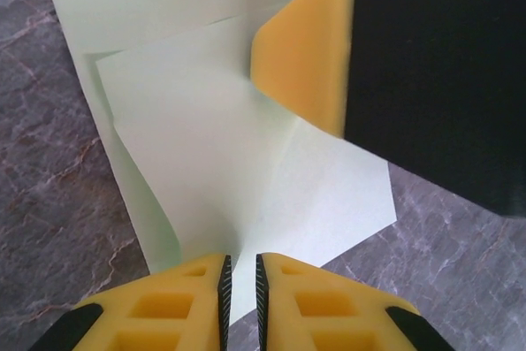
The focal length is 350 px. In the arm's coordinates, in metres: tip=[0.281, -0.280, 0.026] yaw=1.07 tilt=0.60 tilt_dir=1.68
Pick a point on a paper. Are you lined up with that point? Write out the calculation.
Paper: pixel (247, 180)
Spot straight below the gripper: (221, 248)
Error right in the picture ~ 0.010 m
Error up in the picture ~ 0.020 m
Picture right, in the arm's axes = (cos(yaw), sin(yaw)) = (cos(1.07), sin(1.07)) = (0.480, 0.877)
Picture up, in the arm's axes = (-sin(yaw), cos(yaw)) = (-0.877, 0.480)
Move = error right * picture right + error up * picture up = 0.010 * (0.480, 0.877) + 0.020 * (-0.877, 0.480) = (-0.013, 0.018) m
Goal = tip + move = (0.281, -0.280) + (-0.013, 0.018) = (0.268, -0.262) m
Length of the move = sqrt((-0.013)**2 + 0.018**2) = 0.022 m
Lined up (within 0.02 m)? 0.022 >= 0.02, so no
